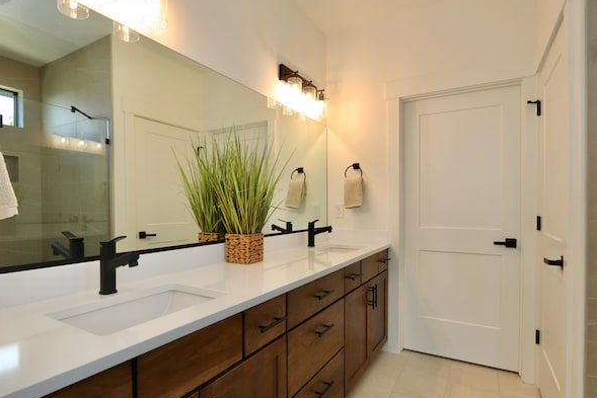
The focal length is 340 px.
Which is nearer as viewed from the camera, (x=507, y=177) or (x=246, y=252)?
(x=246, y=252)

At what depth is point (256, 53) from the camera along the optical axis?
2103 millimetres

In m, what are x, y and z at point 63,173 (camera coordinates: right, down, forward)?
(-0.78, -0.08, 1.12)

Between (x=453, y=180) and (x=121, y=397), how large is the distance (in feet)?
7.90

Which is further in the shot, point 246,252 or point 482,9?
point 482,9

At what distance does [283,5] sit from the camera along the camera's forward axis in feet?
7.69

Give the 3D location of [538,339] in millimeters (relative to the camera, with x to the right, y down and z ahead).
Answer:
(1532, 899, 2134)

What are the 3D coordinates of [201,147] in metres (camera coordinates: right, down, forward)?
(-0.48, -0.26, 1.67)

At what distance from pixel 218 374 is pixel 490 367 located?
222cm

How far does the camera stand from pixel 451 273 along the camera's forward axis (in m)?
2.50

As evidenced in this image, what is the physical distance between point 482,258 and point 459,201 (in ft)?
1.44

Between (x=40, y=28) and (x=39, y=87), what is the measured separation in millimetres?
205

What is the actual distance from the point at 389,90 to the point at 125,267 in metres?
2.22

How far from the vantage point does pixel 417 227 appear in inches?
103

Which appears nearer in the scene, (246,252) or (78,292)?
(78,292)

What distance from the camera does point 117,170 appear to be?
1.31 m

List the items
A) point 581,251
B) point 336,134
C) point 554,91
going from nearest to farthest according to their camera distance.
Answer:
point 581,251, point 554,91, point 336,134

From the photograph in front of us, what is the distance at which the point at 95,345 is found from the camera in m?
0.70

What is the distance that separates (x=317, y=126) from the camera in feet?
9.18

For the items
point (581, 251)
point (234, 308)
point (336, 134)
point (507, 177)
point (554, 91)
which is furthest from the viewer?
point (336, 134)

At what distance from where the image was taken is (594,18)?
1281 mm

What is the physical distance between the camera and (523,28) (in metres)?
2.21

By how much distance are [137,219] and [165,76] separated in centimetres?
65
